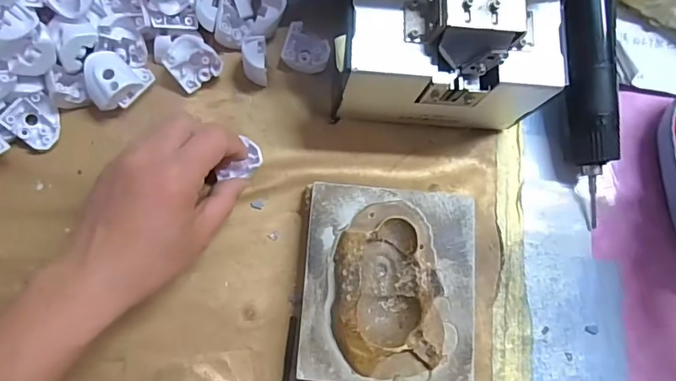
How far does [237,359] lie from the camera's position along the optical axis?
0.295 m

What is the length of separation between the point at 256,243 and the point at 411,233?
9.8cm

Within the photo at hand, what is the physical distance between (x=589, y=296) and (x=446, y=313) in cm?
10.7

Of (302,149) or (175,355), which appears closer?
(175,355)

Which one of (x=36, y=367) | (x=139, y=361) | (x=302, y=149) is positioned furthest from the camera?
(x=302, y=149)

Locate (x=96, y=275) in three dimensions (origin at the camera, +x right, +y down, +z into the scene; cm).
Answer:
(-11.8, 4.2, 23.3)

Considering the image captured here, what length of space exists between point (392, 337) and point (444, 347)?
0.031 metres

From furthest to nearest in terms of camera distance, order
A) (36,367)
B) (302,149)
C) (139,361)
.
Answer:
(302,149) > (139,361) > (36,367)

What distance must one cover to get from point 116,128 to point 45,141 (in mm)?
43

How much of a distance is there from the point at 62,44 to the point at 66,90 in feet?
0.094

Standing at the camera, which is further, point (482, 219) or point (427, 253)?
point (482, 219)

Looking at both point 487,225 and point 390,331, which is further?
point 487,225

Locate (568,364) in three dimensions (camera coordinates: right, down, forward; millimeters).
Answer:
(146, 111, 319)

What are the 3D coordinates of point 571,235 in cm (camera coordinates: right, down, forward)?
(15.7, 3.0, 33.6)

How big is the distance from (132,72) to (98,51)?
0.023 meters

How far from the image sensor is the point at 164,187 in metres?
0.242

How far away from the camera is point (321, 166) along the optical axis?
1.073 feet

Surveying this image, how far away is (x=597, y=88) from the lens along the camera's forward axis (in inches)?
12.74

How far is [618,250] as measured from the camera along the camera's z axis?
1.104 feet

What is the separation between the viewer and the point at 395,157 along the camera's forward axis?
0.333 m

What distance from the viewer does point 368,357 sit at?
10.88 inches

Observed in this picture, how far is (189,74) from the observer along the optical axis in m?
0.320

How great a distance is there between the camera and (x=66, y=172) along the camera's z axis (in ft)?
0.996
